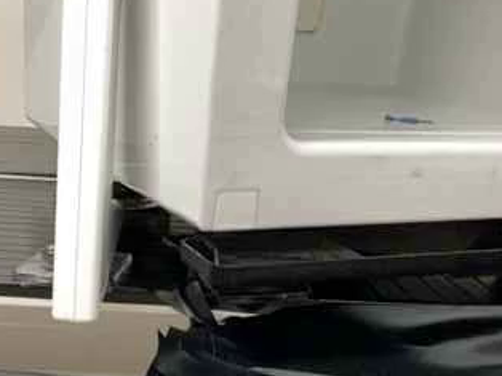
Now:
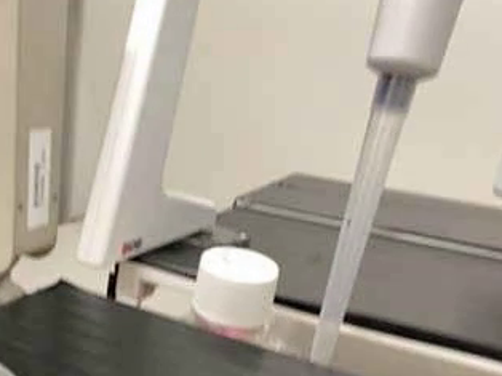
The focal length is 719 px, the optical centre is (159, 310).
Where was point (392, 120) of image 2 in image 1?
out of view
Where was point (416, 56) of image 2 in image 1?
out of view
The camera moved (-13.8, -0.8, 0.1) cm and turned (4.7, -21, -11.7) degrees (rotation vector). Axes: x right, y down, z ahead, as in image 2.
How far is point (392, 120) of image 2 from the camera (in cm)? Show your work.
In image 1: out of view, so can't triangulate
Depth ≈ 34.0 cm
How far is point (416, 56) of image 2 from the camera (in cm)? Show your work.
In image 1: out of view, so can't triangulate
Depth ≈ 32.4 cm
